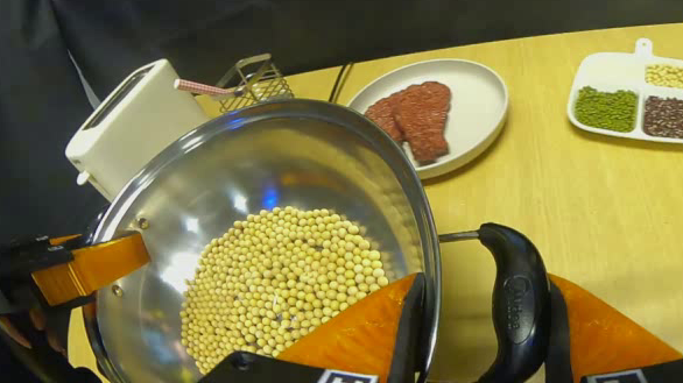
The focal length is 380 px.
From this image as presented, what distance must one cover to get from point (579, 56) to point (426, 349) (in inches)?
19.60

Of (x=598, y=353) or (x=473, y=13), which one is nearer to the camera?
(x=598, y=353)

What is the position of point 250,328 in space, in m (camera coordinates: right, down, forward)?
(-0.063, 0.096, 0.218)

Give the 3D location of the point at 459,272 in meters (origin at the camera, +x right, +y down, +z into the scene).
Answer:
(0.088, 0.076, 0.283)

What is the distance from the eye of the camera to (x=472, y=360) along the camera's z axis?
0.236 metres

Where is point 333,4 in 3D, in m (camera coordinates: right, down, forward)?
(-0.034, -0.351, 0.571)

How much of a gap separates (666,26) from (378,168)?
562 mm

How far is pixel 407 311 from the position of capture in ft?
0.380

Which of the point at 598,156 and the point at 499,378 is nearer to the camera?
the point at 499,378

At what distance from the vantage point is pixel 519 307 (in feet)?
0.330

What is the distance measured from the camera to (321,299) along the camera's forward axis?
0.213 meters

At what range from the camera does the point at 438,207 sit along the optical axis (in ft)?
1.186

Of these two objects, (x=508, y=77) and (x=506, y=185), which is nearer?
(x=506, y=185)

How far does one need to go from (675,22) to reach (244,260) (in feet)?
2.250

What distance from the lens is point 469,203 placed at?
0.347 m

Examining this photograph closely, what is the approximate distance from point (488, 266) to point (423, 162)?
0.166 meters

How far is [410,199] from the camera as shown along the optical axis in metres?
0.156

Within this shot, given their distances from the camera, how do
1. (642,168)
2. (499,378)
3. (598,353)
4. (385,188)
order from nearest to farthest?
(598,353) < (499,378) < (385,188) < (642,168)

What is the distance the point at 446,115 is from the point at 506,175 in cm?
12.3

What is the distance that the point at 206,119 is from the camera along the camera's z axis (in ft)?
2.017

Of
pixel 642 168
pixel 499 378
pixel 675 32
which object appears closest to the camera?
pixel 499 378

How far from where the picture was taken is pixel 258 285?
0.785 feet

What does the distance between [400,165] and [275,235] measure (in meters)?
0.129
